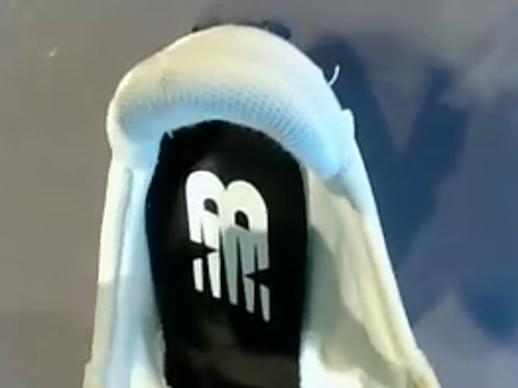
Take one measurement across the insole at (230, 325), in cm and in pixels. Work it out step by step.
Physical span ≈ 5.7 cm
Edge pixels: (163, 334), (304, 316)
Apparent span = √((304 - 163)² + (334 - 316)²) = 142 px
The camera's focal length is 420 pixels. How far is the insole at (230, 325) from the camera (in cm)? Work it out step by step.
Distance = focal length · physical span / apparent span = 420 · 5.7 / 142 = 16.9 cm
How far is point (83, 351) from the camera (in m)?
0.206
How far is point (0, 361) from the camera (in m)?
0.209
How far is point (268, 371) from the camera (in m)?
0.165
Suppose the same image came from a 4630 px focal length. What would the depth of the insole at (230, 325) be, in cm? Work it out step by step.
Distance = focal length · physical span / apparent span = 4630 · 5.7 / 142 = 185.9 cm
